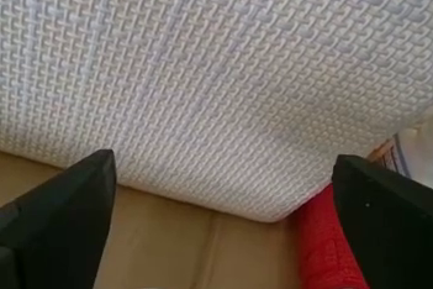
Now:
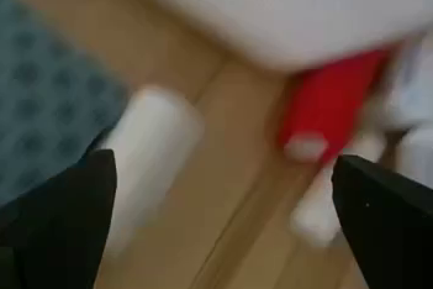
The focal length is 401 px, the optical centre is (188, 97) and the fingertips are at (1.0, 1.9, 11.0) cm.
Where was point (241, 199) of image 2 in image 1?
out of view
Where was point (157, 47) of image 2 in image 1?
[132, 235]
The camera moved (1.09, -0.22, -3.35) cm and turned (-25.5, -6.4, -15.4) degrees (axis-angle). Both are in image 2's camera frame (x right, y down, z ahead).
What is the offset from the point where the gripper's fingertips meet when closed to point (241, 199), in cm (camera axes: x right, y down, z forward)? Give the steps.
In image 1: out of view, so can't triangulate
Estimated depth ≈ 21.7 cm
Right of the camera = (x - centre x) * depth / focal length = (241 - 188) * 21.7 / 401 = 2.9 cm
Down from the camera = (y - centre y) * depth / focal length = (199 - 97) * 21.7 / 401 = 5.5 cm
From the fingertips = (right, down, depth) - fingertips = (2.9, 5.5, 21.7) - (1.0, 1.9, 11.0) = (1.9, 3.6, 10.7) cm
Between the fingers? no
